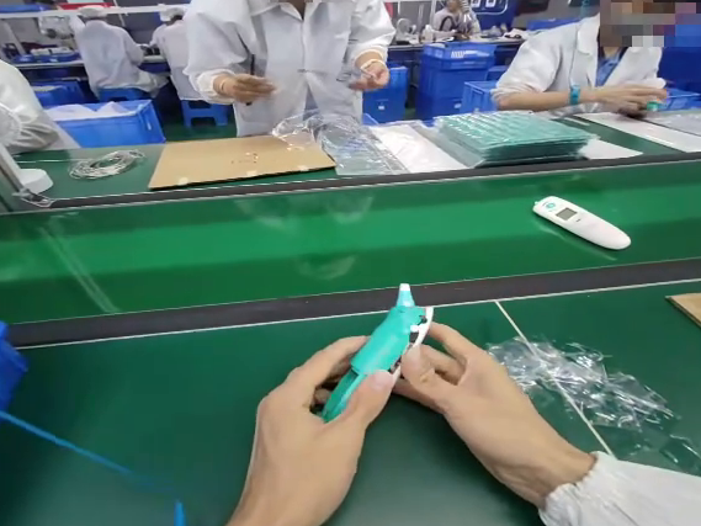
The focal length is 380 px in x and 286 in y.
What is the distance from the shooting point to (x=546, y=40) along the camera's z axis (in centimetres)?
97.4

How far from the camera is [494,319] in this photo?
0.422 metres

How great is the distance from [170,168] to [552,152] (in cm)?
76.7

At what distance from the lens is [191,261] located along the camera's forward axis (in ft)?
3.876

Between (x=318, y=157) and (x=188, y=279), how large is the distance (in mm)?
722

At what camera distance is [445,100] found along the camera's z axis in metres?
2.762

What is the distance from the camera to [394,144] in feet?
2.920

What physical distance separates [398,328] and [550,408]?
0.150m

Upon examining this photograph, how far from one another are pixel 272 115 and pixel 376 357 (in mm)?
954

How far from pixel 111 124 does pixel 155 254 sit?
111.9 centimetres

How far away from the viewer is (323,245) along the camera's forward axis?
1260 millimetres

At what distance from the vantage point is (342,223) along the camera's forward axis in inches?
50.75

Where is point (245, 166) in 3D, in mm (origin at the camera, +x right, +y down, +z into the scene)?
(-213, -259, 734)

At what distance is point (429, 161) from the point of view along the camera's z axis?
0.795m

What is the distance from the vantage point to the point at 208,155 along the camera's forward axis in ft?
2.579

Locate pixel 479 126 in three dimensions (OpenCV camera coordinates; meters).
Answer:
(0.278, -0.384, 0.776)

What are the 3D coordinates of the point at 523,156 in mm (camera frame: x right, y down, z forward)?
(327, -268, 706)

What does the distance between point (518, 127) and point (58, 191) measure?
0.945m

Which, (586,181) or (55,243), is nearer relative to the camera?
(55,243)
